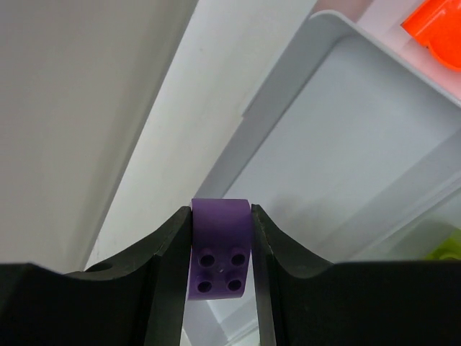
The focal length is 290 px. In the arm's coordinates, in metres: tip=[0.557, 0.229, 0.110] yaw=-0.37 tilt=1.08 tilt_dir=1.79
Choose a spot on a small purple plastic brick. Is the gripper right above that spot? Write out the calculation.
Small purple plastic brick: at (221, 221)
Going straight down, the gripper lands at: (297, 198)
Offset right in the image ≈ 0.012 m (measured in the arm's xy plane; from this camera angle, the point appears left of the landing spot)
Offset up in the image ≈ -0.002 m
Image right, in the arm's axes = (cos(yaw), sin(yaw)) = (cos(-0.37), sin(-0.37)) = (0.932, -0.362)
Image up, in the arm's axes = (-sin(yaw), cos(yaw)) = (0.362, 0.932)
Move = offset right × image right + offset up × image up = 0.012 × (0.932, -0.362) + (-0.002) × (0.362, 0.932) = (0.010, -0.006) m
Goal = tip + move = (0.557, 0.229) + (0.010, -0.006) = (0.567, 0.223) m
Length of the move = √(0.010² + (-0.006)²) = 0.012 m
Lined up (within 0.02 m)? 0.012 < 0.02, so yes
